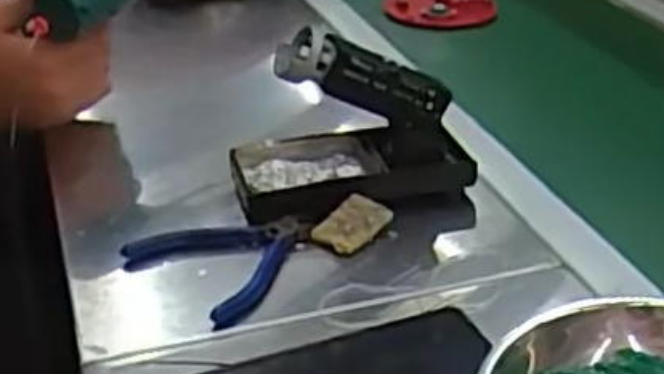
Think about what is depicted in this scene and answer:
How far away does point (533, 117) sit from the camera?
1.08 metres

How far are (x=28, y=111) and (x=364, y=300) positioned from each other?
365 mm

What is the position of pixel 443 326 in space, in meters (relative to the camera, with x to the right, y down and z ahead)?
(0.063, 0.079, 0.561)

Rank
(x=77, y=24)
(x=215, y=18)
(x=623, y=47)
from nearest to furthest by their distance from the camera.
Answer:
1. (x=77, y=24)
2. (x=623, y=47)
3. (x=215, y=18)

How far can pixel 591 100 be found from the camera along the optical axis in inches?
41.51

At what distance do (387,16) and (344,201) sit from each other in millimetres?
518

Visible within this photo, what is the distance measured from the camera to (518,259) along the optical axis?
0.68 metres

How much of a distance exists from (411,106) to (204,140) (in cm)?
65.8

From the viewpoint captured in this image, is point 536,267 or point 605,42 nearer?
point 536,267

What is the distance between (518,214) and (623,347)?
0.21m

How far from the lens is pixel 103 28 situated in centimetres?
81.2

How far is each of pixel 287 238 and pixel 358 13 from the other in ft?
1.92

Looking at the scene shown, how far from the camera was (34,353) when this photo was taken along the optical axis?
34.07 inches

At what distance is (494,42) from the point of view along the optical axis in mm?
1102

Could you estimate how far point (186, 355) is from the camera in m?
0.56

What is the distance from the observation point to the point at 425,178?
0.72 metres

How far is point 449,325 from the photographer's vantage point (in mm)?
561

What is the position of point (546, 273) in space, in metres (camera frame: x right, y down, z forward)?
(0.140, 0.057, 0.648)

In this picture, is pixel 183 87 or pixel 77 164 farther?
pixel 183 87

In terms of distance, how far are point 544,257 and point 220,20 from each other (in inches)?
26.54

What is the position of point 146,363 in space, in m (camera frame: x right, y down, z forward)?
(-0.101, 0.096, 0.555)

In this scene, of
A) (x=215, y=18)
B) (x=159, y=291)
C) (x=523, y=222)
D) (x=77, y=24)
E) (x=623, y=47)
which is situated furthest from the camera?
(x=215, y=18)

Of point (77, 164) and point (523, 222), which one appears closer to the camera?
point (523, 222)
